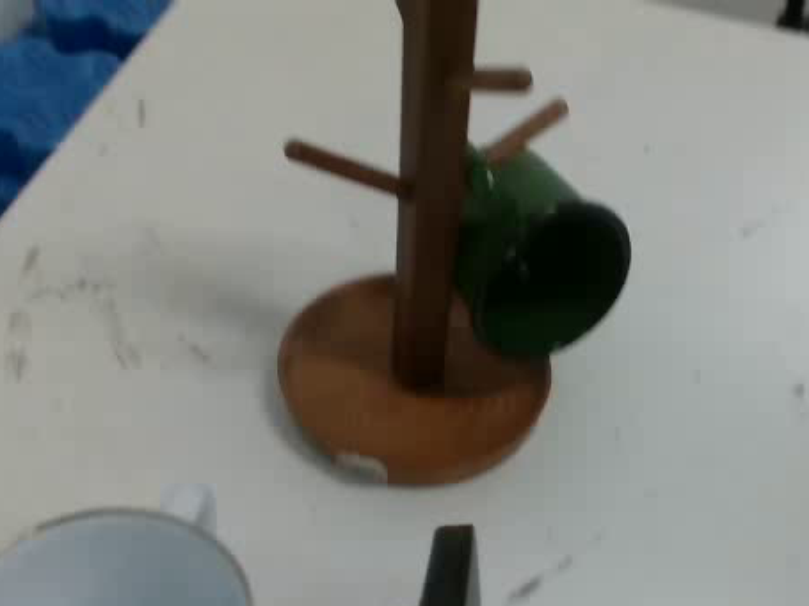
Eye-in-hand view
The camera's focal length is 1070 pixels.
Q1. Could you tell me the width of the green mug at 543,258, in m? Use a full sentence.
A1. The estimated width of the green mug at 543,258 is 0.090 m.

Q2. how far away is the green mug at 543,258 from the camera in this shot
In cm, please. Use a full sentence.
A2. The green mug at 543,258 has a depth from the camera of 56.8 cm.

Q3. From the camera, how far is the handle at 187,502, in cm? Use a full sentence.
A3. The estimated depth of the handle at 187,502 from the camera is 44.9 cm.

